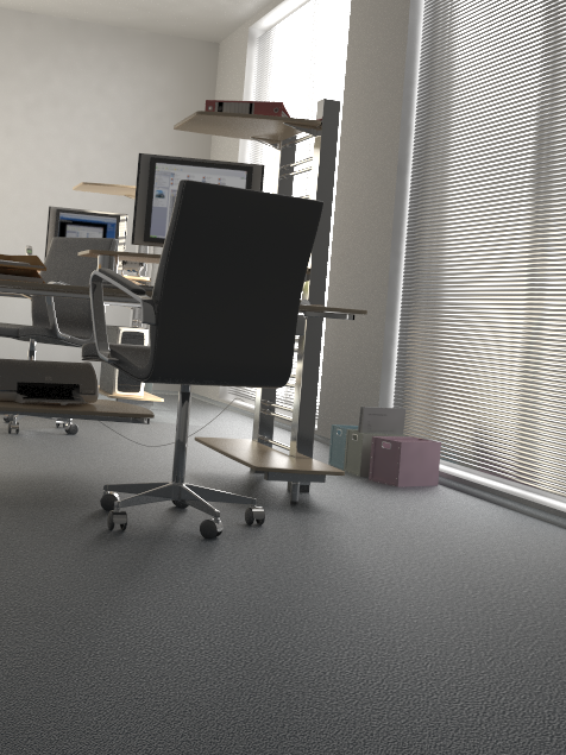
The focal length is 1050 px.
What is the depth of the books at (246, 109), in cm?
439.1
